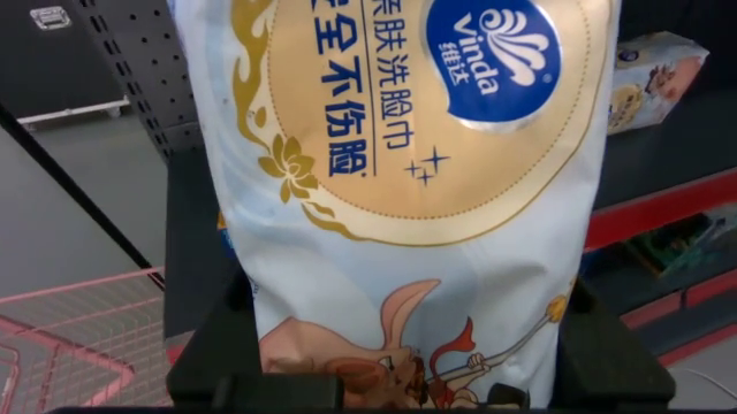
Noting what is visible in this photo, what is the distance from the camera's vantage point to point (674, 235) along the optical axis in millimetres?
775

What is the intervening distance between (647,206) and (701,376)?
1167 mm

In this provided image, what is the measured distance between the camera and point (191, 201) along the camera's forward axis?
0.461m

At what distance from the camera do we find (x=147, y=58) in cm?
44.9

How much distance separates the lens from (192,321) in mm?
343

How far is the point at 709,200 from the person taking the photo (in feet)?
1.529

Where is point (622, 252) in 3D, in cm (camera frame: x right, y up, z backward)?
(60.6, -9.3, -88.8)

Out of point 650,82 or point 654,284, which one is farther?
point 654,284

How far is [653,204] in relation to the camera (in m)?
0.437

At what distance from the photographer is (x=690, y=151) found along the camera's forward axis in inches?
19.37

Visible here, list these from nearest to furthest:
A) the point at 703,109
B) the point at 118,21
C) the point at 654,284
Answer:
1. the point at 118,21
2. the point at 703,109
3. the point at 654,284

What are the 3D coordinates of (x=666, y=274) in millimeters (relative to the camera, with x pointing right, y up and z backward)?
(674, -137, -842)

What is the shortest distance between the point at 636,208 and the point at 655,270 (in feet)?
1.754

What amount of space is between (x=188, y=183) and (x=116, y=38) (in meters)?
0.178

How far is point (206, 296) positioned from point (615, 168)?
494 mm

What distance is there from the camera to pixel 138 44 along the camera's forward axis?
437 millimetres

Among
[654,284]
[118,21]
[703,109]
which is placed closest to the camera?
[118,21]

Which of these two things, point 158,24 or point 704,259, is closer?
point 158,24

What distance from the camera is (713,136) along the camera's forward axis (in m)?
0.513

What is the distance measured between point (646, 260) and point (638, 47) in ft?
1.868

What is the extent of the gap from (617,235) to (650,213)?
0.051 m

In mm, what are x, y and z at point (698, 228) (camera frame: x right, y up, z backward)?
(651, -29, -735)

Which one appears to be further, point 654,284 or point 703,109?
point 654,284
